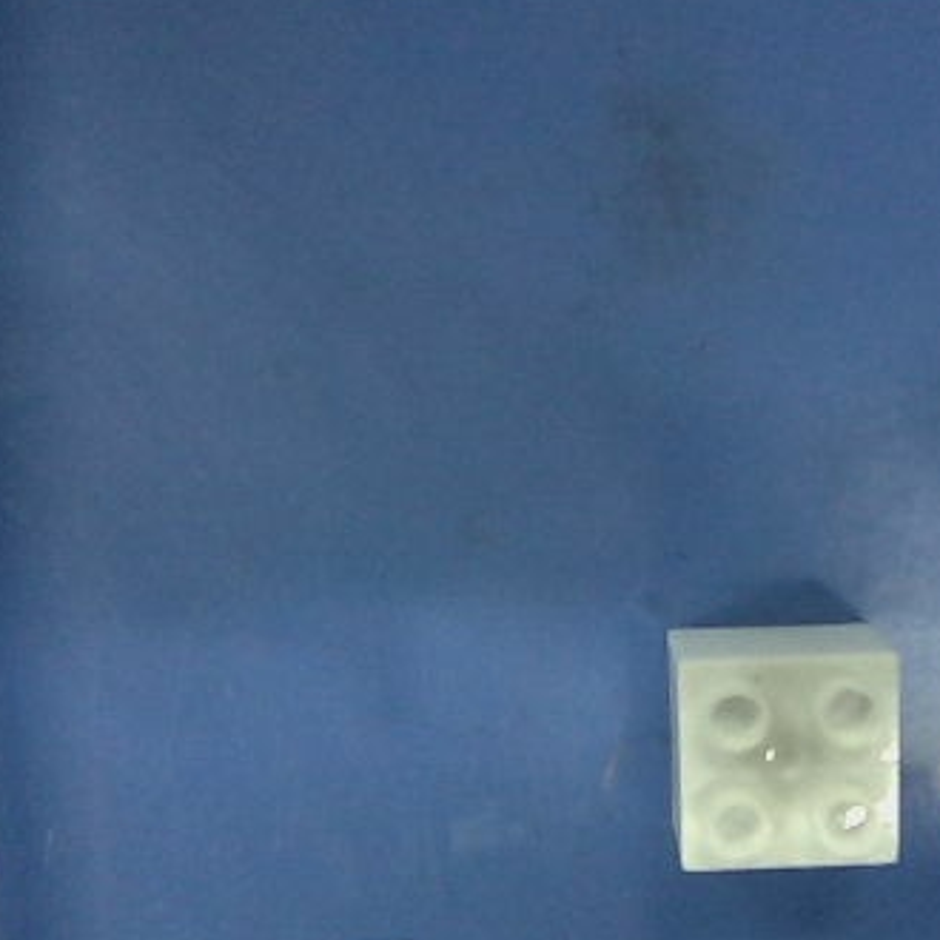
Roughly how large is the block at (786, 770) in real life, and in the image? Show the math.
Physical size ≈ 3.5 cm
Edges: (784, 629), (788, 868)
Apparent size = sqrt((788 - 784)^2 + (868 - 629)^2) = 239 px
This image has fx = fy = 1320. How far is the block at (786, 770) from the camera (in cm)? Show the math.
Depth = focal length * physical size / apparent size = 1320 * 3.5 / 239 = 19.3 cm
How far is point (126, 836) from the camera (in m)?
0.21
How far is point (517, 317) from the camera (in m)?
0.20
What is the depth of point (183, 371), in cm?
19.5
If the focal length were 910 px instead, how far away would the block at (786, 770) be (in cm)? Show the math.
Depth = focal length * physical size / apparent size = 910 * 3.5 / 239 = 13.3 cm
